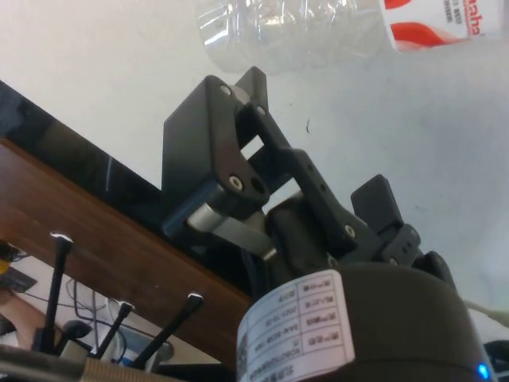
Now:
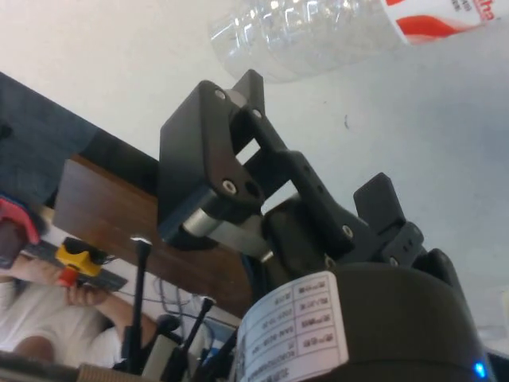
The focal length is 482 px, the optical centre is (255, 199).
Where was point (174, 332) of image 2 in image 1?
[81, 339]
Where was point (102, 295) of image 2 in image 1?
[6, 296]
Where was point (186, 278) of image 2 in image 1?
[106, 281]
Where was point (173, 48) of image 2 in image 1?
[143, 32]
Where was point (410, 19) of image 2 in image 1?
[403, 25]
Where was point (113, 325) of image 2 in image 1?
[14, 329]
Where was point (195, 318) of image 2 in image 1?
[108, 325]
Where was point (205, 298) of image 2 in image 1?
[123, 303]
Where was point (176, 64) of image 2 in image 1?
[143, 48]
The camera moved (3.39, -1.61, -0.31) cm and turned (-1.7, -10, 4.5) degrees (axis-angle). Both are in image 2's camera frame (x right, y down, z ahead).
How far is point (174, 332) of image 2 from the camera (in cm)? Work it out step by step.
Match in image 1: (81, 339)
Lens distortion: small
With the camera's turn undone = (81, 339) rotated by (1.7, 10, -4.5) degrees = (182, 327)
Shift in x = 182 - 174 = 8 px, too small to triangulate
Depth ≈ 143.5 cm
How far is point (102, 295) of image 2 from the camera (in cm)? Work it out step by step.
Match in image 1: (6, 296)
Lens distortion: small
With the camera's turn undone = (6, 296) rotated by (1.7, 10, -4.5) degrees = (113, 290)
Shift in x = 113 - 102 = 11 px
Pixels from centre = 113 - 255 = -142 px
Depth = (focal length · move right - pixels from centre · move ahead) / shift = (482 · 3.39 - (-142) · (-0.31)) / 11 = (1633.98 - 44.02) / 11 = 1589.96 / 11 = 144.5 cm
